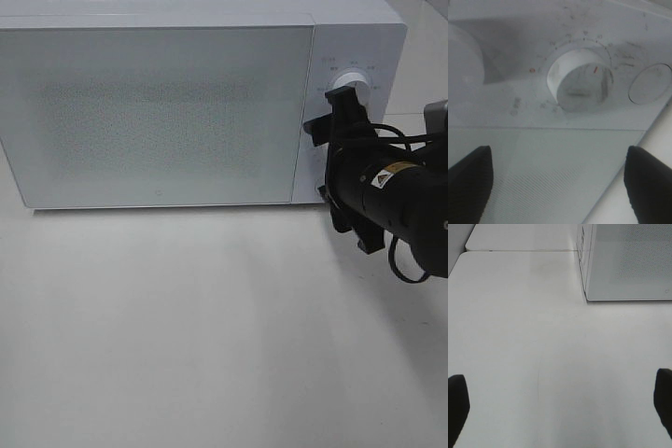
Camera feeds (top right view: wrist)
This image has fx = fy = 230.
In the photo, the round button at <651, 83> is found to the right of the gripper.
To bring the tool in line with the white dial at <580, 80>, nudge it right.
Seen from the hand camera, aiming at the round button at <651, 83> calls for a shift up.
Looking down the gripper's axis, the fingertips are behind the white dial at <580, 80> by 2.2 centimetres.
